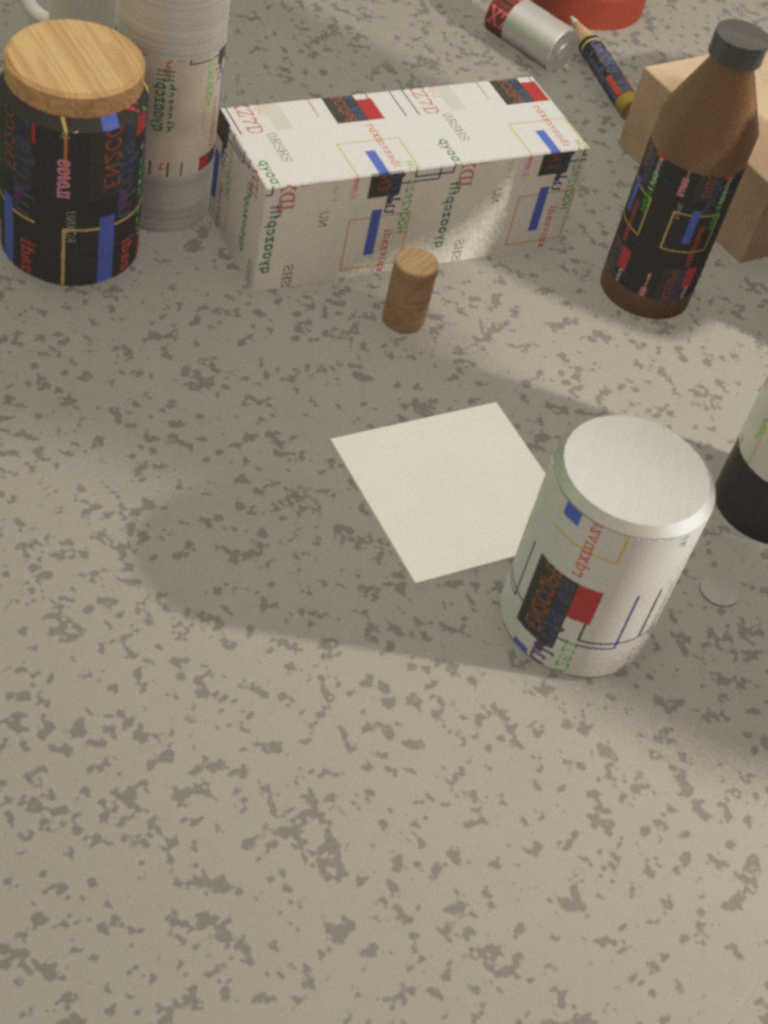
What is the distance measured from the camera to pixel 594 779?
689 millimetres

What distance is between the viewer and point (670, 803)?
0.688m

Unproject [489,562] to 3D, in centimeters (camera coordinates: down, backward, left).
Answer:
(2.5, -76.2, -5.3)

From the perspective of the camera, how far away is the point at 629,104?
104.9cm

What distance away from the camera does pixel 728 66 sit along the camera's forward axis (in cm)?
80.7

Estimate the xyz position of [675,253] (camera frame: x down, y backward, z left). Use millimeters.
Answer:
(-150, -882, -169)

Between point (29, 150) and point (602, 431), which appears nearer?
point (602, 431)

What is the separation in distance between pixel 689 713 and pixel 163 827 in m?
0.256

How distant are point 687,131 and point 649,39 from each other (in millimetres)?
347

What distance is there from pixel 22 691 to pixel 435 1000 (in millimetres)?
222

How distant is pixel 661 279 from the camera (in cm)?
89.6

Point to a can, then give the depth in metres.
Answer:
[605,544], 0.654 metres

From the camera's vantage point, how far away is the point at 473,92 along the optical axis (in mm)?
915

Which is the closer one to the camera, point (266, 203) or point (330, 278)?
point (266, 203)

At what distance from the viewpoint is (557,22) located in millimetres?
1069

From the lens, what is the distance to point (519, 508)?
79.1 cm

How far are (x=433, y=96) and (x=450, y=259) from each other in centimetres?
9.6

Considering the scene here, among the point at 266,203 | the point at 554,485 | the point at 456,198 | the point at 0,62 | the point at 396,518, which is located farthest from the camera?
the point at 0,62

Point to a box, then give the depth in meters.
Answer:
(391, 179), 0.850 meters
